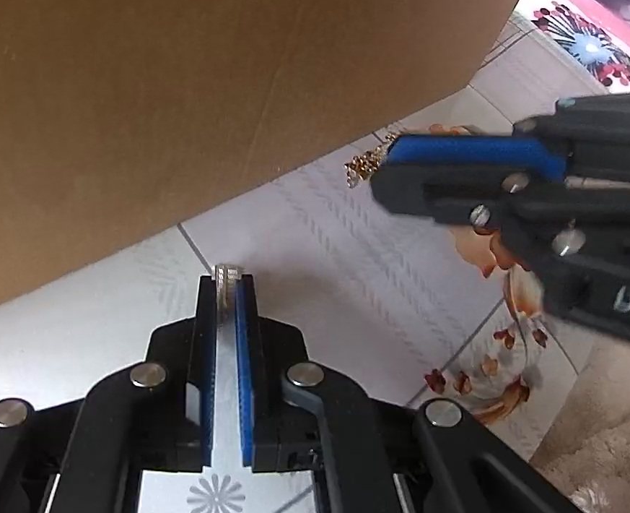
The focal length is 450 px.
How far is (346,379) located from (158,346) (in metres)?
0.040

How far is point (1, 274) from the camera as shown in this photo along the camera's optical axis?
3.71 inches

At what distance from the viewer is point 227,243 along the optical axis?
0.143 m

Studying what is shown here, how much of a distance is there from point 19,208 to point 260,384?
63mm

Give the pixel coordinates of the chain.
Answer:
[361, 167]

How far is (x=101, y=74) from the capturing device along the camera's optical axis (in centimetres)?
6.7

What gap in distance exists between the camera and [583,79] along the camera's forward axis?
275 millimetres

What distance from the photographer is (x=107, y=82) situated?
0.227 ft

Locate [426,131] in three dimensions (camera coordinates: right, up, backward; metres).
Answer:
(0.056, 0.059, -0.208)

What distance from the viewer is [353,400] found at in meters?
0.078

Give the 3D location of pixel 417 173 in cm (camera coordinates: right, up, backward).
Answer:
(3.1, 2.4, -12.8)

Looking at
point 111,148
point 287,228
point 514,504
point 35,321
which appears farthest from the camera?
point 287,228

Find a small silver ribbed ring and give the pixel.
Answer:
[228, 275]

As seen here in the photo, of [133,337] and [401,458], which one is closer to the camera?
[401,458]

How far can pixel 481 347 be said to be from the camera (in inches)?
6.13

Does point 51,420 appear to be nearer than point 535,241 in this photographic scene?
Yes

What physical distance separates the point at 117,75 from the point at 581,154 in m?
0.138

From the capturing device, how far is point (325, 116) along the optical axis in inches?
5.66
